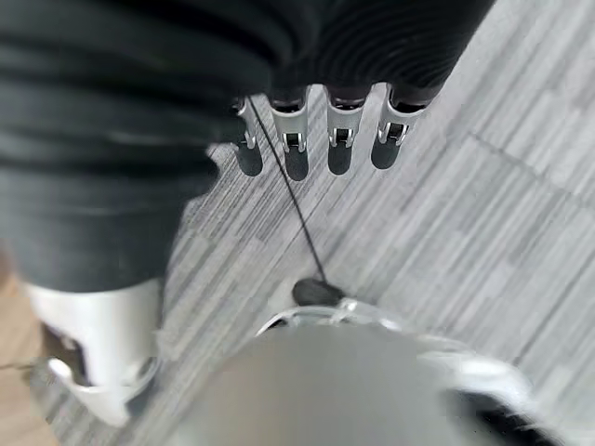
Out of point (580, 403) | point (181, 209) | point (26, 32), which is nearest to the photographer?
point (26, 32)

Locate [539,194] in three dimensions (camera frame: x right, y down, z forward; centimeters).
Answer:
(45.7, -7.4, 52.3)

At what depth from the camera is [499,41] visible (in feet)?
1.790

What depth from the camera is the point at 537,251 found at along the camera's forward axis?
1.703ft

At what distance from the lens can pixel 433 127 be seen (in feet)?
1.807

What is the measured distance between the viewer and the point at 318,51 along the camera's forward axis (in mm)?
65

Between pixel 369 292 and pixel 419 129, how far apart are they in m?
0.321

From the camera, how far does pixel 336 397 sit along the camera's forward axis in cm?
15.1

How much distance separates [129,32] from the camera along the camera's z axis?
0.045 metres

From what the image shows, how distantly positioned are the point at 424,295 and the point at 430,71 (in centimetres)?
53.9

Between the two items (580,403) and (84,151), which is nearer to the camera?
(84,151)

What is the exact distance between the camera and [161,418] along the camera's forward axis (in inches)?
23.62

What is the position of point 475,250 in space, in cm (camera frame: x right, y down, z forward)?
(34.7, 2.6, 53.2)

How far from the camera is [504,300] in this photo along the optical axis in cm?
52.3

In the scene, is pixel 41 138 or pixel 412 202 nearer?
pixel 41 138

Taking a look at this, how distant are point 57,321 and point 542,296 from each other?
683mm

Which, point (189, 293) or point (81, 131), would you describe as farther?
point (189, 293)

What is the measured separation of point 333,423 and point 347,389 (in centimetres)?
2.0

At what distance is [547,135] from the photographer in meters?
0.527

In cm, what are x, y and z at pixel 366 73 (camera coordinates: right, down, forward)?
(2.1, -4.0, 7.3)

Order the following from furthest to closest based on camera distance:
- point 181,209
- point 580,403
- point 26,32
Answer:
point 580,403 → point 181,209 → point 26,32

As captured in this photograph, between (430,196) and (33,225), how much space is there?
0.590 metres

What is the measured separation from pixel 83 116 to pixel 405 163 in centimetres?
58.0
